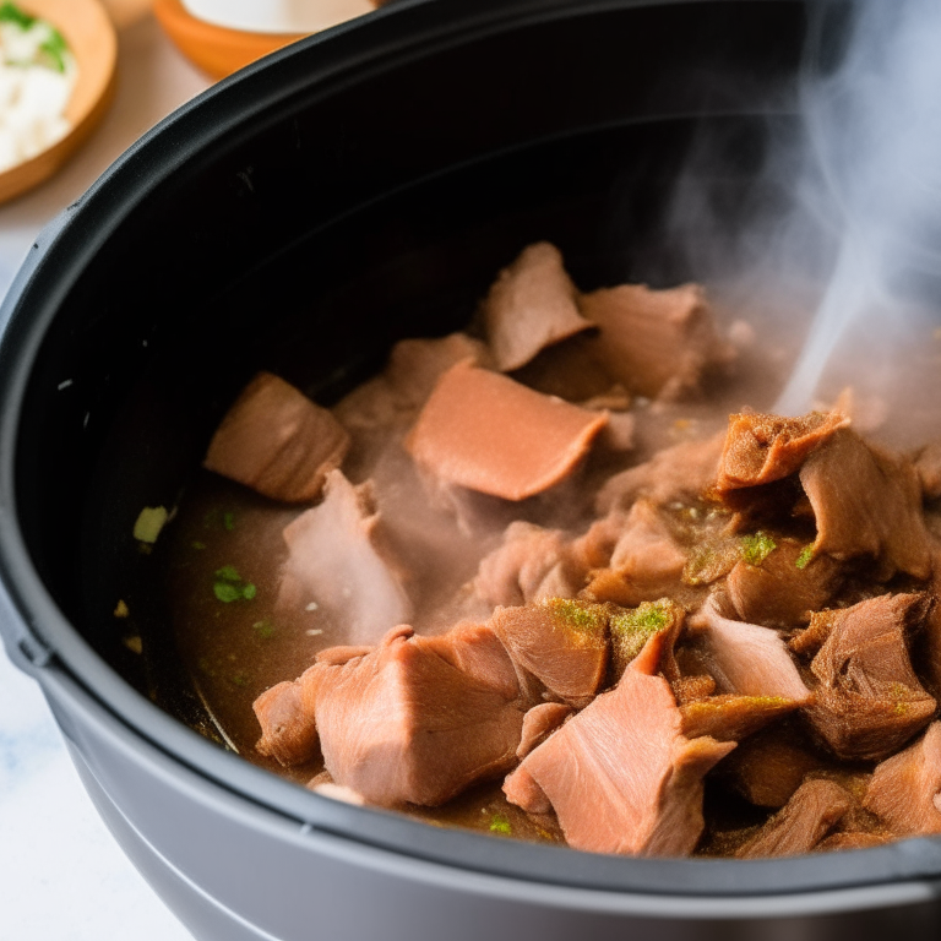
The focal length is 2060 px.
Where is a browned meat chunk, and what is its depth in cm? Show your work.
Position in the image: (623, 770)
Endpoints: (560, 825), (680, 719)
Span in the image = √((680 - 560)² + (825 - 719)²) = 160 px
Physical span ≈ 3.3 cm
Distance = focal length × physical span / span in the image = 2060 × 3.3 / 160 = 42.5 cm
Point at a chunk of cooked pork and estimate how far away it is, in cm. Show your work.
Position in the image: (407, 722)
Endpoints: (265, 692), (516, 745)
Span in the image = √((516 - 265)² + (745 - 692)²) = 257 px
Physical span ≈ 5.6 cm
Distance = focal length × physical span / span in the image = 2060 × 5.6 / 257 = 44.9 cm
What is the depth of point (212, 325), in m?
0.546
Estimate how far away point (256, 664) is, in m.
0.502
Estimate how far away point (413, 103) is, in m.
0.555
